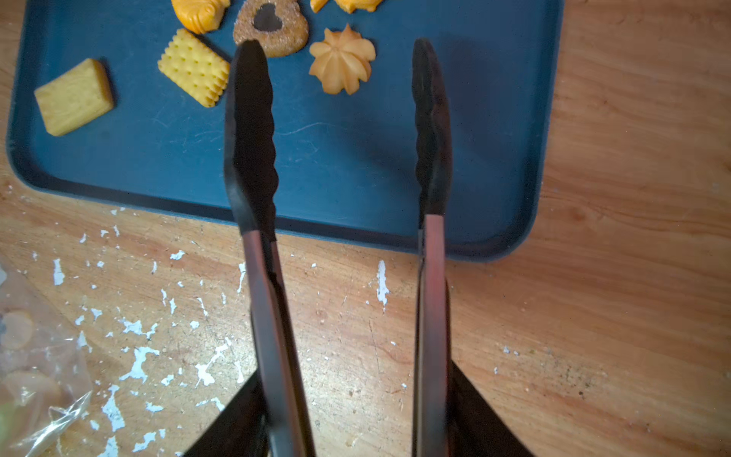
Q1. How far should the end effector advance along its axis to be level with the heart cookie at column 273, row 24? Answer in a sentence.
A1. Moving straight along its axis, the tool tip reaches the level of the heart cookie at column 273, row 24 after 150 mm.

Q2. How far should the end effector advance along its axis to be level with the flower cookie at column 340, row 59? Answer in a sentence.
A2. Moving straight along its axis, the tool tip reaches the level of the flower cookie at column 340, row 59 after 138 mm.

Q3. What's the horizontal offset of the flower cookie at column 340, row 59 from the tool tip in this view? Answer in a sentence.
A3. Compared with the fingertips, the flower cookie at column 340, row 59 sits off to the side by 13 mm to the left.

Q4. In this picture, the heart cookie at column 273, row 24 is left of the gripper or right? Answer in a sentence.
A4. Horizontally, the heart cookie at column 273, row 24 is offset from the gripper to the left.

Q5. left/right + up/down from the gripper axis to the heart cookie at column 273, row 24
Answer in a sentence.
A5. The gripper should go 59 mm to the left and 123 mm up.

